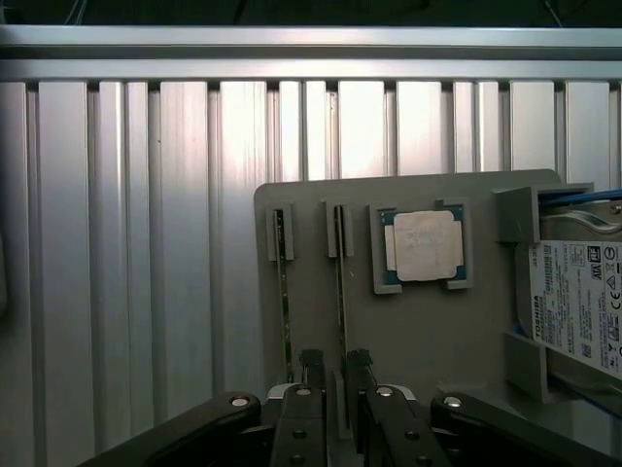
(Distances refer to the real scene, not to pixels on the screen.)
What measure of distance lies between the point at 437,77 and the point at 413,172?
0.07 m

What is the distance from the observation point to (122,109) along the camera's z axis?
25.5 centimetres

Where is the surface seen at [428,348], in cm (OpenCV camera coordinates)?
(7.8, 7.3, 25.2)

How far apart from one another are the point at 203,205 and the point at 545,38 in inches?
10.37

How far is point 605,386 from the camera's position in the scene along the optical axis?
0.18 metres

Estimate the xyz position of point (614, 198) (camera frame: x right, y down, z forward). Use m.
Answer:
(0.145, -0.019, 0.180)

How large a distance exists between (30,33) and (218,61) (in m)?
0.12

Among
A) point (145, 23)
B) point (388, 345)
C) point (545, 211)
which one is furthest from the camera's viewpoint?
point (145, 23)

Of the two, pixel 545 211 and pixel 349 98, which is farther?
pixel 349 98

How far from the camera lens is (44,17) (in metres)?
1.08

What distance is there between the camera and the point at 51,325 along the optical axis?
0.823ft

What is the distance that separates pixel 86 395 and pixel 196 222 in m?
0.14

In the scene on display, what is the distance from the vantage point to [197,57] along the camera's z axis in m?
0.26

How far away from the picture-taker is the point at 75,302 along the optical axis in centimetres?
25.2

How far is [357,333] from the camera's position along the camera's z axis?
0.25 metres

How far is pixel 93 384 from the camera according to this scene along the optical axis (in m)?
0.25

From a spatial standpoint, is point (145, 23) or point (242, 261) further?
point (145, 23)

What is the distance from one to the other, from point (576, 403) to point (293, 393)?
259 millimetres

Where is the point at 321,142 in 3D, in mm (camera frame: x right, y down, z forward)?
(8, -65, 259)

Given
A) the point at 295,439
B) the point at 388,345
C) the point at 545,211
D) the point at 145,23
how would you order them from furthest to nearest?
the point at 145,23 → the point at 388,345 → the point at 545,211 → the point at 295,439

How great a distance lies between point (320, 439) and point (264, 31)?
25.5 cm

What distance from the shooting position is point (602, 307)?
177 mm
